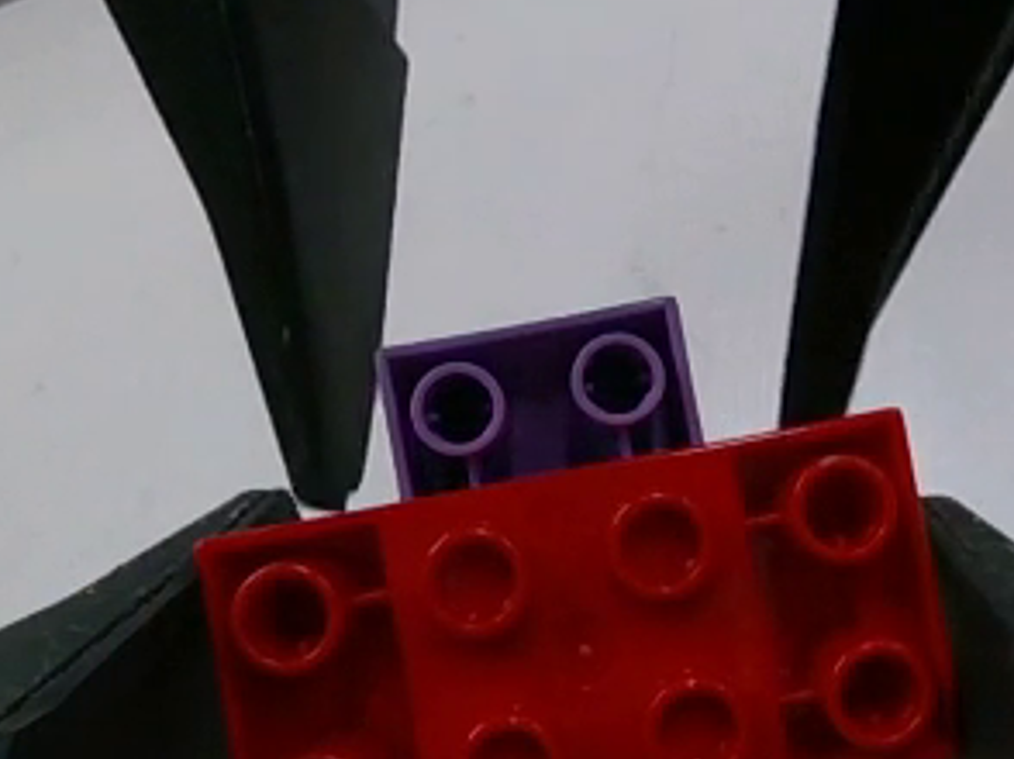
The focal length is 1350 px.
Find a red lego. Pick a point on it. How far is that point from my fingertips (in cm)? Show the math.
Where the fingertips would meet: at (591, 525), depth ~ 14.9 cm
Red lego: at (546, 660), depth ~ 11.5 cm
Forward = object depth - fingertip depth = 11.5 - 14.9 = -3.4 cm
Right of the fingertips ~ -0.3 cm
Down from the fingertips ~ 0.8 cm
Total distance = sqrt(forward**2 + right**2 + down**2) = sqrt((-3.4)**2 + (-0.3)**2 + 0.8**2) = 3.5 cm
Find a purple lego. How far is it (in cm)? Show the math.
Position in the image: (577, 391)
Edge pixels: (391, 425), (686, 370)
Span in pixels = sqrt((686 - 391)**2 + (425 - 370)**2) = 300 px
Actual span ~ 3.1 cm
Depth = focal length * actual span / span in pixels = 1350 * 3.1 / 300 = 13.9 cm
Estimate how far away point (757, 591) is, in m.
0.116
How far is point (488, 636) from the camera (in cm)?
11.4
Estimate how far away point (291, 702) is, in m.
0.115
